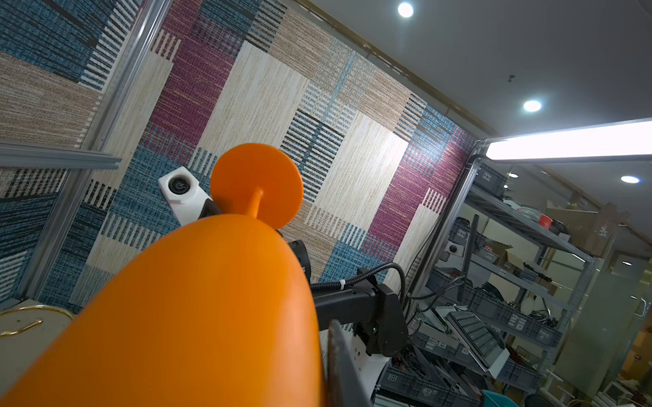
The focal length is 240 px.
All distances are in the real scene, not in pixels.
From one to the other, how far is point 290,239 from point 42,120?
23.25 inches

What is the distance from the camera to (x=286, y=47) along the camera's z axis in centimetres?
66.7

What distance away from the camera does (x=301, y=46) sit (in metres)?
0.674

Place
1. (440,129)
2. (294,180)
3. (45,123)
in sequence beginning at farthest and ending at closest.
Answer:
(440,129)
(45,123)
(294,180)

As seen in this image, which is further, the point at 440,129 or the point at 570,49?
the point at 570,49

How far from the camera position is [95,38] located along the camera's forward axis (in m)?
0.482

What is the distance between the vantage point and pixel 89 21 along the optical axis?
45.6 centimetres

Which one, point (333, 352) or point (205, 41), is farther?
point (205, 41)

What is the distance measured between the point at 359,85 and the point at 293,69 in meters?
0.199

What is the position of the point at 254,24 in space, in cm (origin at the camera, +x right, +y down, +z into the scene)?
(-19.6, -45.9, 64.5)

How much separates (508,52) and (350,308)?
232.4cm

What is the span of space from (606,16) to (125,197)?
2.434 m

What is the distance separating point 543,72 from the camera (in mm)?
1885

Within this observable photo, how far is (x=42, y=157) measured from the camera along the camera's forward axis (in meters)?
0.405

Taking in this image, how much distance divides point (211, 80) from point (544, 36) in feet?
7.026

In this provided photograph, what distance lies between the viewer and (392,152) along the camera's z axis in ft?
2.567

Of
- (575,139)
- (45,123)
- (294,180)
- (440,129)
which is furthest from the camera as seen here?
(440,129)

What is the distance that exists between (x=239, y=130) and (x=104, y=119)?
12.65 inches

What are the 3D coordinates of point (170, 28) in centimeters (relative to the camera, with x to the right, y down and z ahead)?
(-40.7, -43.0, 61.2)

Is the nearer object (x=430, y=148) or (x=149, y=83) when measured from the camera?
(x=149, y=83)

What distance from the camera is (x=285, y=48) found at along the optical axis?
66.7cm

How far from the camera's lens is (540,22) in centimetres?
154.4

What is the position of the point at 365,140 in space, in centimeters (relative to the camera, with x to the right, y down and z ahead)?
(12.2, -18.6, 75.4)
